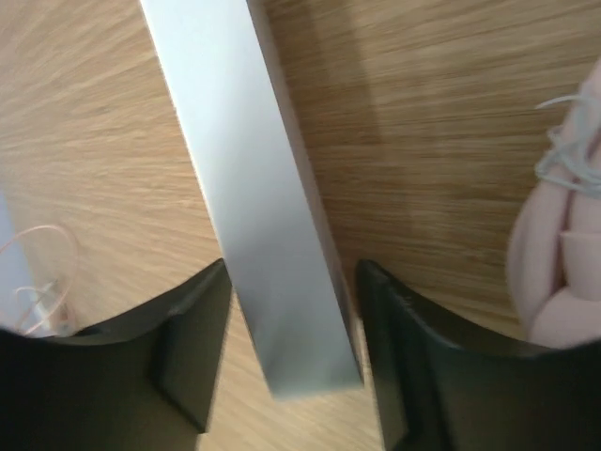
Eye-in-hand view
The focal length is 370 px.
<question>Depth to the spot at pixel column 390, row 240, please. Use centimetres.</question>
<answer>about 14.1 centimetres</answer>
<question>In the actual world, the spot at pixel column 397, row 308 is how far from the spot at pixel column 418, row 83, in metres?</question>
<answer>about 0.071 metres</answer>
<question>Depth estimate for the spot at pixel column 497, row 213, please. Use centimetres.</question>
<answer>about 11.3 centimetres</answer>
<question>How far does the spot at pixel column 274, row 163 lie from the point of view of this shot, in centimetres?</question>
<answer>about 12.0 centimetres</answer>
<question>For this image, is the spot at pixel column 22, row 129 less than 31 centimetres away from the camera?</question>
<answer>no</answer>
